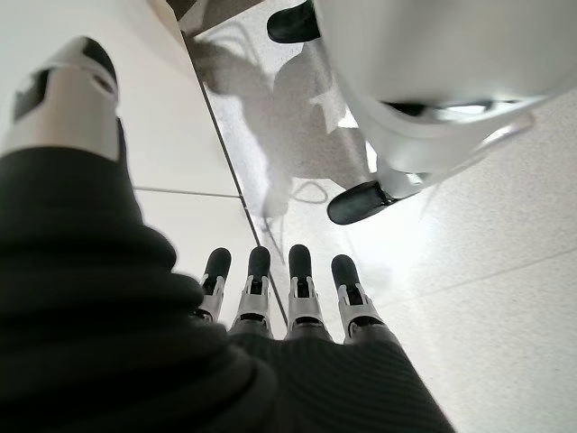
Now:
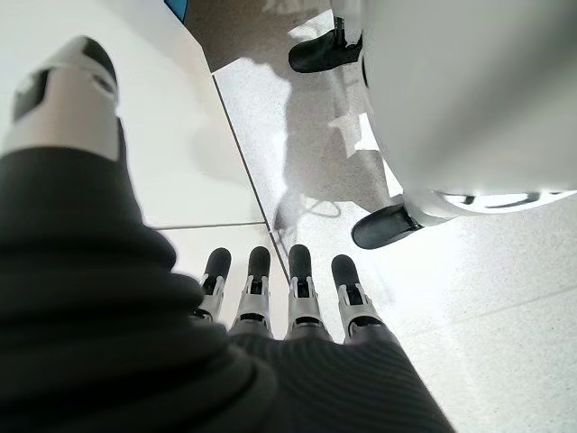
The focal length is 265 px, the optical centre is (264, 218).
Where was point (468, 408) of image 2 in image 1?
[432, 375]
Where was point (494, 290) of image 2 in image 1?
[460, 264]
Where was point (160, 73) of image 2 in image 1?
[124, 31]
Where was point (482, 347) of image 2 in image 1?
[447, 318]
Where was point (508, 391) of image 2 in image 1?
[470, 359]
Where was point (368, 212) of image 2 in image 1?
[344, 188]
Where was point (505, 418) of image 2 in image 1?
[467, 384]
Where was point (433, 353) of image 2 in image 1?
[401, 323]
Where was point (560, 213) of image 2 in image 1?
[527, 190]
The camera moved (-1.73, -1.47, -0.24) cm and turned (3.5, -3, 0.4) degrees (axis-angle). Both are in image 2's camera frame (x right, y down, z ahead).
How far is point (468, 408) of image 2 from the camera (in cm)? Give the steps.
Match in image 1: (432, 375)
Lens distortion: small
Corrected for the turn = (432, 375) rotated by (-3.5, 3, -0.4) degrees = (461, 403)
Disparity in x = 461 - 468 = -7 px, too small to triangulate
Depth by eye ~ 41.4 cm
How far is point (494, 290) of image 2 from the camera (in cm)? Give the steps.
Match in image 1: (460, 264)
Lens distortion: small
Corrected for the turn = (460, 264) rotated by (-3.5, 3, -0.4) degrees = (485, 282)
Disparity in x = 485 - 494 = -9 px, too small to triangulate
Depth by eye ~ 41.0 cm
